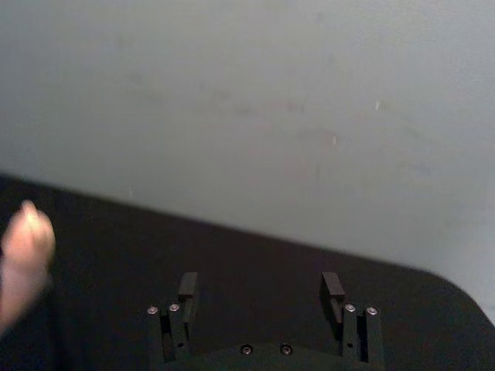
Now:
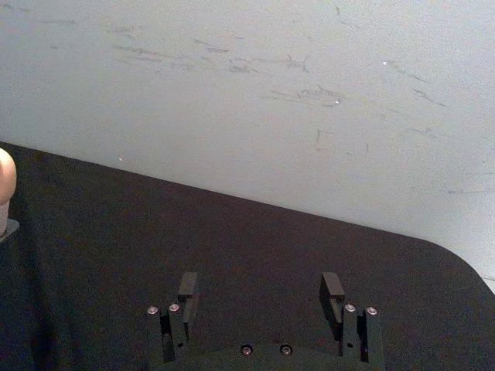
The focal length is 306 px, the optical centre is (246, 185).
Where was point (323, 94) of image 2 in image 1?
[321, 133]
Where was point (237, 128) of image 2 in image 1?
[240, 164]
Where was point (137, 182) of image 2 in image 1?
[144, 215]
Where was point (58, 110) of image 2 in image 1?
[71, 147]
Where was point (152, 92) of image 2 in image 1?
[160, 131]
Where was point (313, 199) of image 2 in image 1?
[314, 230]
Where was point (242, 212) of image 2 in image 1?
[245, 244]
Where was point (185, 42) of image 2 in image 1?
[190, 86]
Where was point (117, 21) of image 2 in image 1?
[127, 68]
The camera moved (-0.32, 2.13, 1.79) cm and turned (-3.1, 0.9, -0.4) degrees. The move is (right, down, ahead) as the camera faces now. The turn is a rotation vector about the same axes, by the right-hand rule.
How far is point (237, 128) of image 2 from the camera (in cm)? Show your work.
In image 1: (240, 164)
Lens distortion: small
With the camera's turn undone = (240, 164) rotated by (3.1, -0.9, 0.4) degrees = (235, 147)
Disparity in y = 147 - 128 = 19 px
Pixels from centre = 147 - 185 = -38 px
Depth = (focal length * move down - pixels from centre * move ahead) / disparity = (306 * 2.13 - (-38) * 1.79) / 19 = (651.78 - (-68.02)) / 19 = 719.8 / 19 = 37.9 cm
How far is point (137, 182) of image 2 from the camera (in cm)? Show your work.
In image 1: (144, 215)
Lens distortion: small
With the camera's turn undone = (144, 215) rotated by (3.1, -0.9, 0.4) degrees = (139, 198)
Disparity in y = 198 - 182 = 16 px
Pixels from centre = 198 - 185 = 13 px
Depth = (focal length * move down - pixels from centre * move ahead) / disparity = (306 * 2.13 - 13 * 1.79) / 16 = (651.78 - 23.27) / 16 = 628.51 / 16 = 39.3 cm
